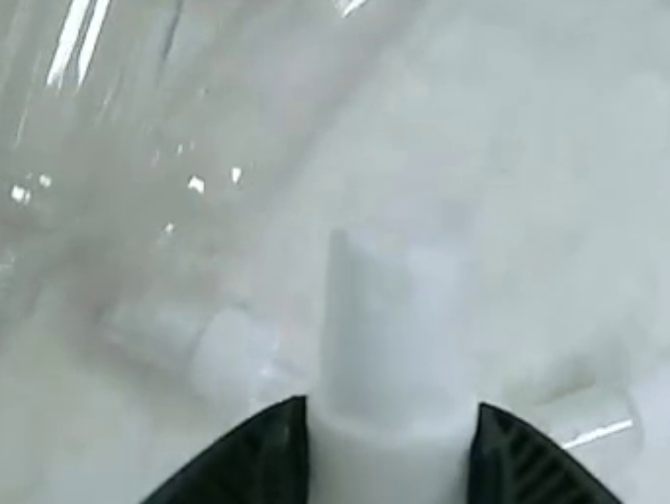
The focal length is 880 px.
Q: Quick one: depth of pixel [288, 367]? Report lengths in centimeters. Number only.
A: 22.8
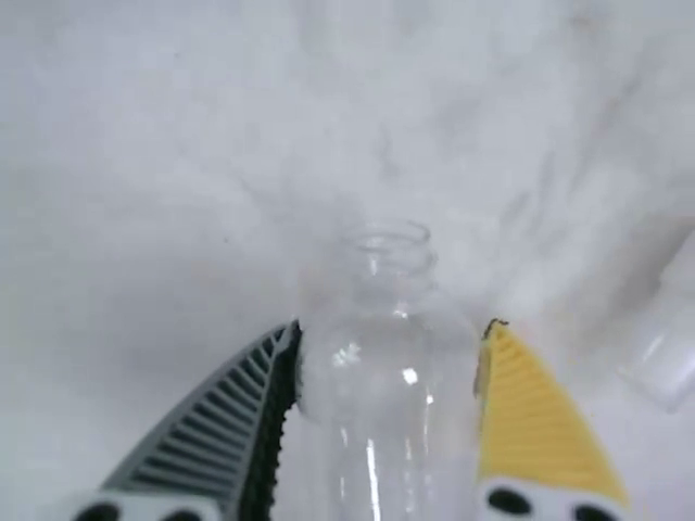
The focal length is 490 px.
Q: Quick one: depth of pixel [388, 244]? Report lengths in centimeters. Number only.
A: 12.0
